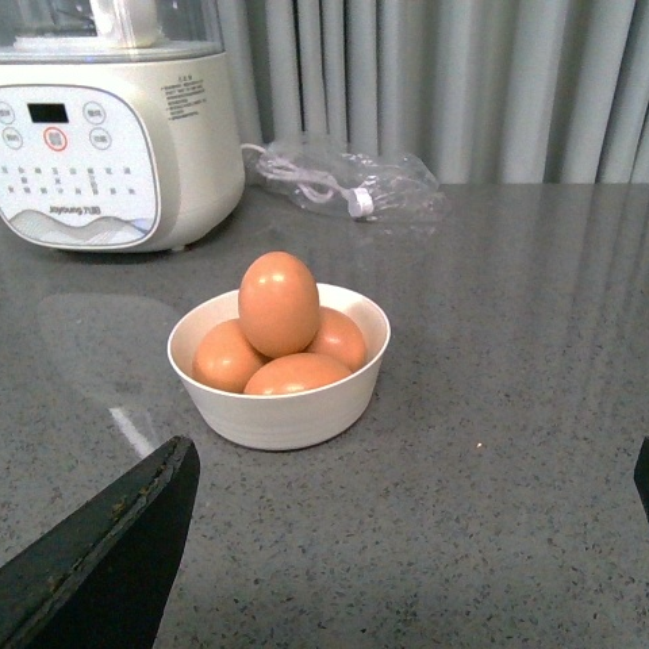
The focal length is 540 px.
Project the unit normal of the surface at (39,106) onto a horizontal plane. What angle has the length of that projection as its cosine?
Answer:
1 degree
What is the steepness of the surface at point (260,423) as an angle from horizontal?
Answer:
75 degrees
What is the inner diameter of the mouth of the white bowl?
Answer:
4.3 in
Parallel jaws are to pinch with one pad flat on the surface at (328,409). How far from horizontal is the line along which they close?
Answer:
15 degrees
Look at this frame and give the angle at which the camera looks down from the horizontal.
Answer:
30 degrees
